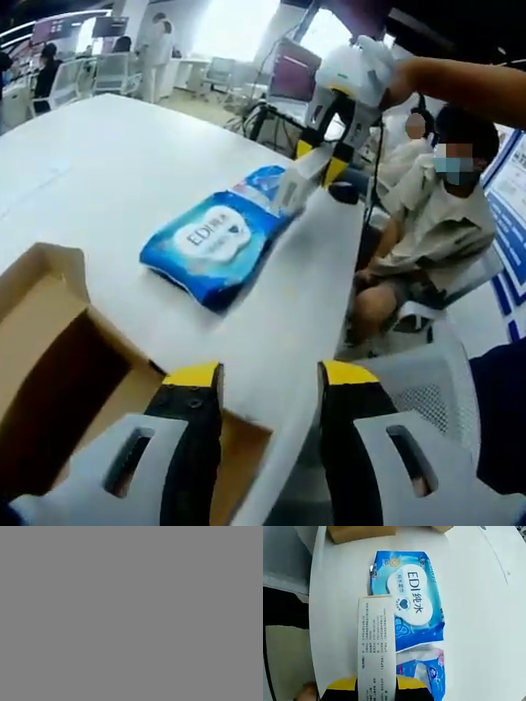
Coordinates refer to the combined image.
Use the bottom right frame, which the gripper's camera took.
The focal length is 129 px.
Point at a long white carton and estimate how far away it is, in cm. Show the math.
Position in the image: (376, 665)
Opposite edges: (357, 668), (396, 668)
Apparent size = 396 - 357 = 39 px
True size ~ 2.7 cm
Depth = focal length * true size / apparent size = 129 * 2.7 / 39 = 8.9 cm
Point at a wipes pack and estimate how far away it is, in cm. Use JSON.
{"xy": [409, 601], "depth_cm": 20.5}
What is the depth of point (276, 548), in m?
0.207
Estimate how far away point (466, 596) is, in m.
0.235
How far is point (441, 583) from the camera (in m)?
0.244
